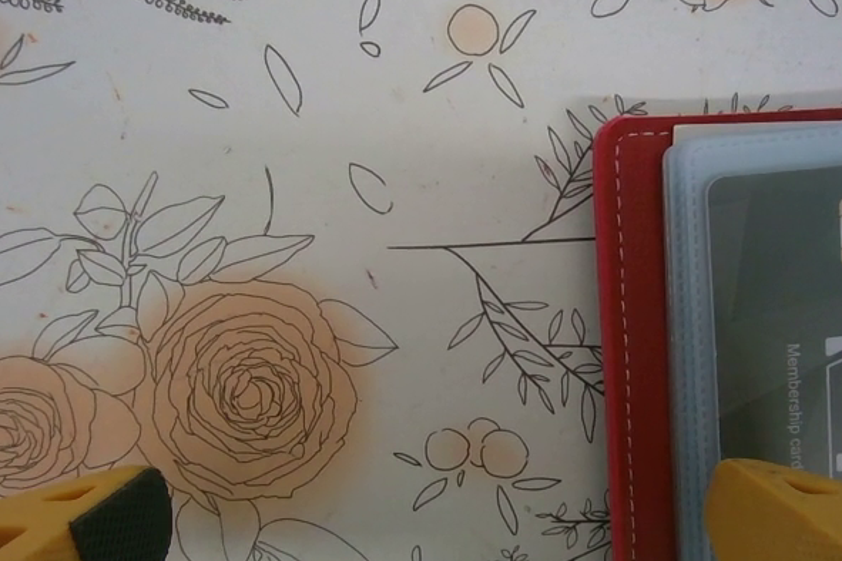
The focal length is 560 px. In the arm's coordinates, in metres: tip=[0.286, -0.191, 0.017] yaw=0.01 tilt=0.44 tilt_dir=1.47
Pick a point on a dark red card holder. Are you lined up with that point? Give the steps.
Dark red card holder: at (631, 144)
Going straight down, the gripper lands at: (432, 471)
Gap right in the image ≈ 0.034 m
Gap up in the image ≈ 0.058 m
Image right, in the arm's axes = (cos(yaw), sin(yaw)) = (cos(0.01), sin(0.01)) = (1.000, 0.010)
Image up, in the arm's axes = (-sin(yaw), cos(yaw)) = (-0.010, 1.000)
Move = gap right × image right + gap up × image up = 0.034 × (1.000, 0.010) + 0.058 × (-0.010, 1.000) = (0.033, 0.058) m
New position = tip + move = (0.286, -0.191) + (0.033, 0.058) = (0.319, -0.133) m
Length of the move = √(0.033² + 0.058²) = 0.067 m
Lined up (within 0.02 m)? 0.067 ≥ 0.02, so no
